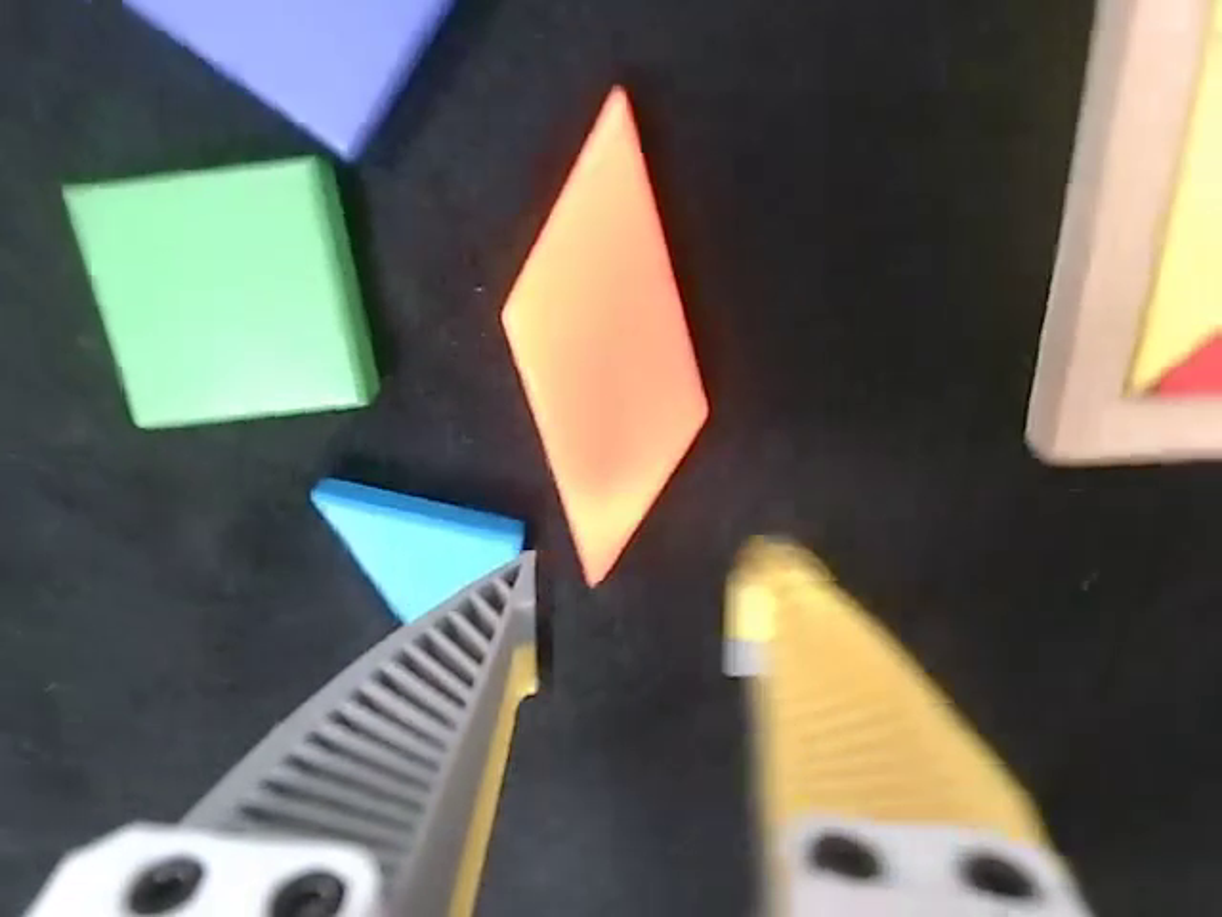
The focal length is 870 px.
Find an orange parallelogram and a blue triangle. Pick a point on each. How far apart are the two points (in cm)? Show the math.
Orange parallelogram: at (608, 335), depth ~ 12.5 cm
Blue triangle: at (411, 541), depth ~ 13.8 cm
Offset in the image plane ~ 4.4 cm
Depth offset = 13.8 - 12.5 = 1.3 cm
Total distance = sqrt(offset in the image plane**2 + depth offset**2) = sqrt(4.4**2 + 1.3**2) = 4.6 cm
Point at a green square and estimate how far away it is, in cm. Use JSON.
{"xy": [226, 287], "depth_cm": 11.9}
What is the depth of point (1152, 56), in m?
0.112
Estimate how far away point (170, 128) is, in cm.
12.0
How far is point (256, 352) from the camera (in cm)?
12.2
